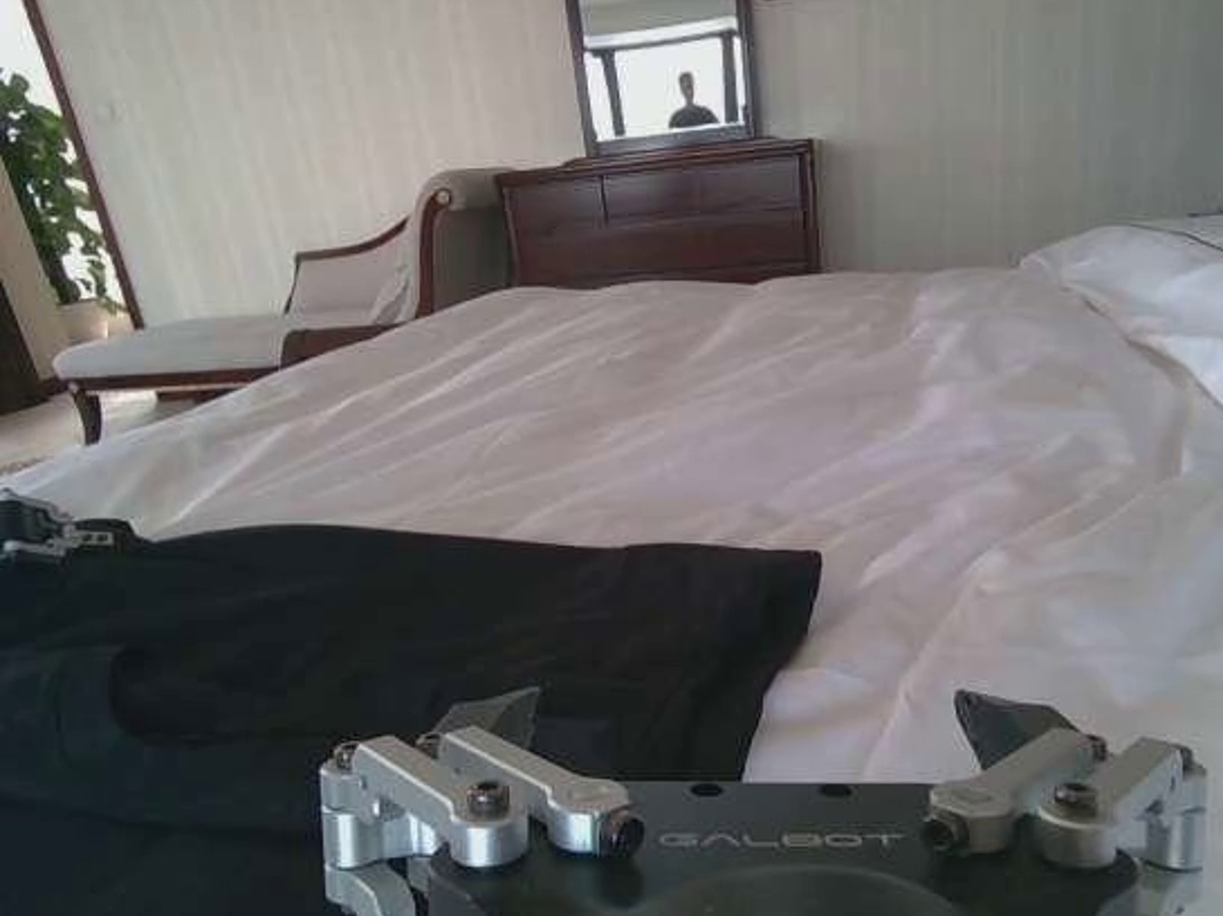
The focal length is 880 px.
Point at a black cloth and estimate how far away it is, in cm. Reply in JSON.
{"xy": [182, 676], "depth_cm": 45.7}
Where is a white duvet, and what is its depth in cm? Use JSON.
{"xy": [1114, 481], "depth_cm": 59.2}
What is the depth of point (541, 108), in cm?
355.3
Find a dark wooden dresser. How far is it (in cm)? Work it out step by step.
Location: (725, 212)
Edge pixels: (509, 238), (815, 204)
Size in the image = sqrt((815 - 509)**2 + (238 - 204)**2) = 308 px
Real size ~ 113.5 cm
Distance = focal length * real size / size in the image = 880 * 113.5 / 308 = 324.3 cm
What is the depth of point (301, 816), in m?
0.36
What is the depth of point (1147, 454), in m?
0.64
